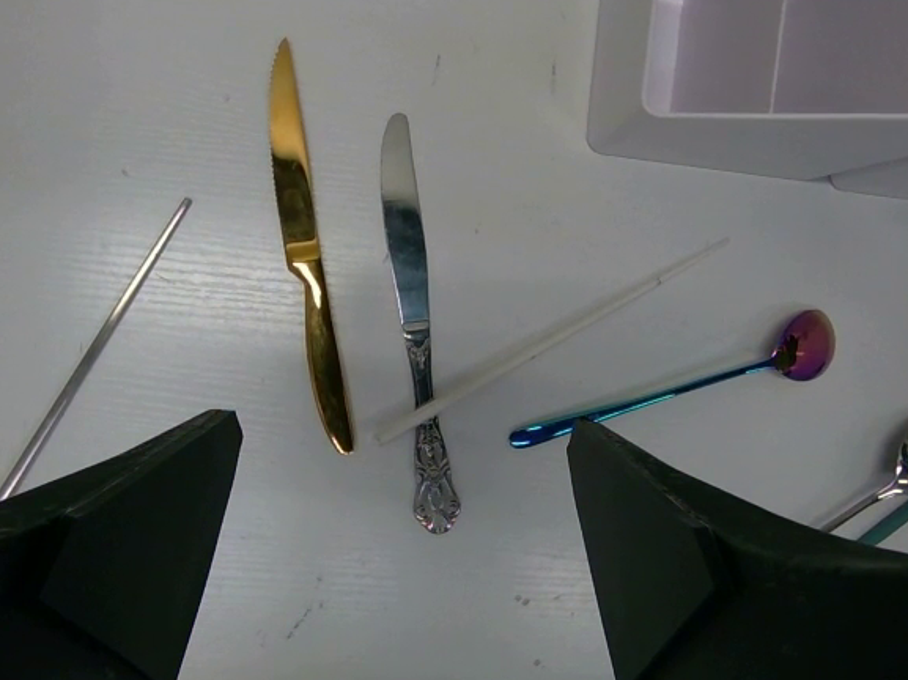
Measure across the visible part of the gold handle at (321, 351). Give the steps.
Actual size ~ 10.5 cm
Edge pixels: (306, 259), (339, 452)
Size in pixels = sqrt((339 - 306)**2 + (452 - 259)**2) = 196 px
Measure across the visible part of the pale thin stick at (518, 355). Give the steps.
Actual size ~ 22.5 cm
Edge pixels: (376, 437), (717, 241)
Size in pixels = sqrt((717 - 376)**2 + (437 - 241)**2) = 393 px
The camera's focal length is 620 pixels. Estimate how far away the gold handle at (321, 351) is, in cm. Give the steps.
Distance = focal length * actual size / size in pixels = 620 * 10.5 / 196 = 33.2 cm
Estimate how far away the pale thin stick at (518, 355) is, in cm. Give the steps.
Distance = focal length * actual size / size in pixels = 620 * 22.5 / 393 = 35.5 cm
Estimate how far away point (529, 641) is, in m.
0.36
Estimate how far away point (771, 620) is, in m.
0.06
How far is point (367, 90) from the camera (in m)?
0.33
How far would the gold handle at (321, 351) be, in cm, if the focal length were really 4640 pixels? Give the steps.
Distance = focal length * actual size / size in pixels = 4640 * 10.5 / 196 = 248.6 cm
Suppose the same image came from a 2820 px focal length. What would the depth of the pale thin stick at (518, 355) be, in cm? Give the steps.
Distance = focal length * actual size / size in pixels = 2820 * 22.5 / 393 = 161.5 cm
